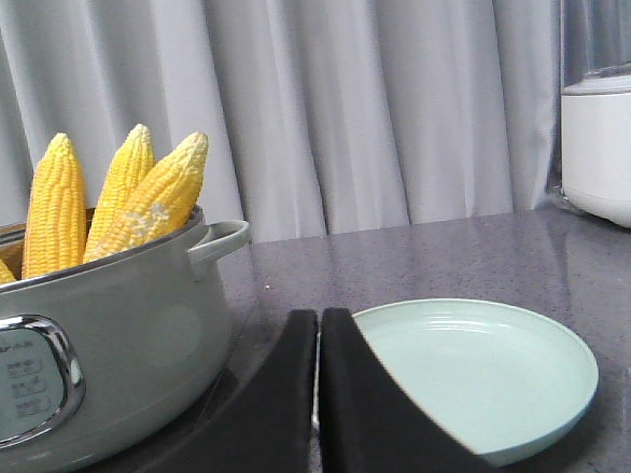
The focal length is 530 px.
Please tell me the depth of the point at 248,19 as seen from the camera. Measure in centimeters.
I'd say 77.4 centimeters.

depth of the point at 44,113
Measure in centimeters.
It's 81.2 centimeters away.

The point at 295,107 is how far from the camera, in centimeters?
About 77.9 centimeters from the camera.

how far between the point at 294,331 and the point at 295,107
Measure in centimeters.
Somewhere around 70.6 centimeters.

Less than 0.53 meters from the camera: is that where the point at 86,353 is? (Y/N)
Y

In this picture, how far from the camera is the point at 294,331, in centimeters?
The camera is 10.5 centimeters from the point at 294,331.

